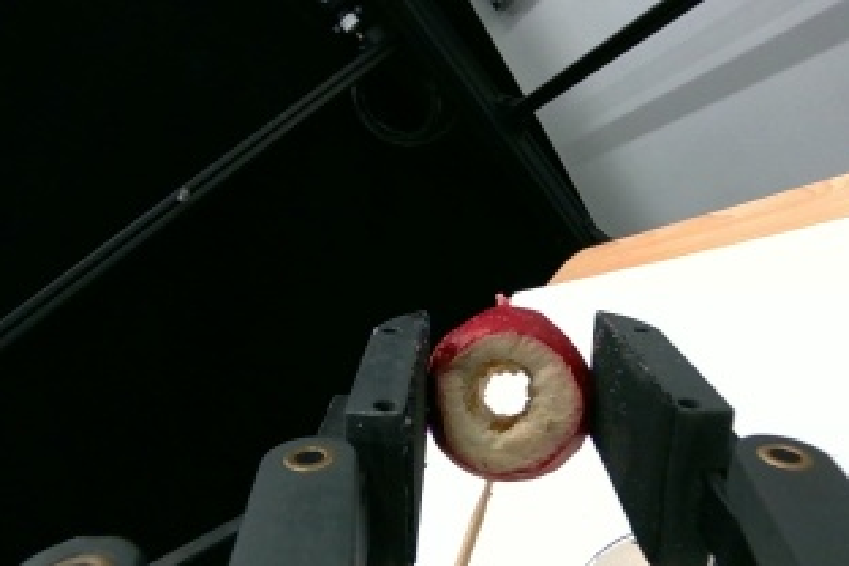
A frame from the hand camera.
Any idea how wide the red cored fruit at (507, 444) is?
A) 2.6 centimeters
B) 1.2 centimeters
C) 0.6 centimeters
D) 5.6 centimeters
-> A
